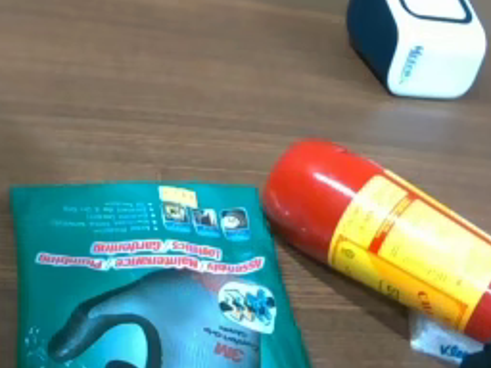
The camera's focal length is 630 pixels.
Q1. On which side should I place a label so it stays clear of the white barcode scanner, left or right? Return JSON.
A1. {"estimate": "left"}

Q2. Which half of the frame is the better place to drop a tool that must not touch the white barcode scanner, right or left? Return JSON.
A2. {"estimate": "left"}

